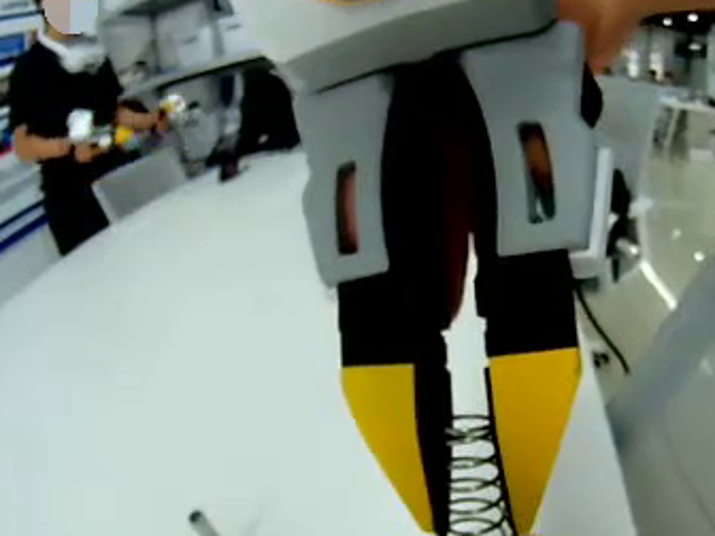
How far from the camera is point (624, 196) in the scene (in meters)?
0.909

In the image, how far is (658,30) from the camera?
14.758 ft

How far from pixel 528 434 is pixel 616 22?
146 mm

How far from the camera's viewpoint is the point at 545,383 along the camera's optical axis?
8.7 cm

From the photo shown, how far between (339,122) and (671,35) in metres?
6.677

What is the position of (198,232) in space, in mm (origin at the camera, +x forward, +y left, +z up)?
(927, 342, 81)

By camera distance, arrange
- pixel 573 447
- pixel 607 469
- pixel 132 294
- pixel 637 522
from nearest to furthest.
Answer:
pixel 637 522 → pixel 607 469 → pixel 573 447 → pixel 132 294

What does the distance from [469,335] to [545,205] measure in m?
0.359

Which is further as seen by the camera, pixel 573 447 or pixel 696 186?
pixel 696 186

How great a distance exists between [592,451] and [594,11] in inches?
11.37

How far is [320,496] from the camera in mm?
292

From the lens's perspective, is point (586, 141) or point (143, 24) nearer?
point (586, 141)

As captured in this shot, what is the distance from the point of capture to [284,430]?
360 mm

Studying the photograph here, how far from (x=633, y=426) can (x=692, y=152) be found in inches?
211.04

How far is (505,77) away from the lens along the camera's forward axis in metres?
0.101

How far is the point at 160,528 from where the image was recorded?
27.9cm

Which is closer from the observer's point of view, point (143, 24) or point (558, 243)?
point (558, 243)

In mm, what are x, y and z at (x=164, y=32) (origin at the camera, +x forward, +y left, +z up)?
(2550, 1370, 1573)

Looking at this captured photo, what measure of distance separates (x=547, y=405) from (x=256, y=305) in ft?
1.714

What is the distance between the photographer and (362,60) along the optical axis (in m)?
0.111

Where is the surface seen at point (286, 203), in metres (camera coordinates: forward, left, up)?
(1.018, 0.165, 0.148)

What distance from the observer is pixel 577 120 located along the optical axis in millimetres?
92

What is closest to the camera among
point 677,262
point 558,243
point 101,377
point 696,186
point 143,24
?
point 558,243
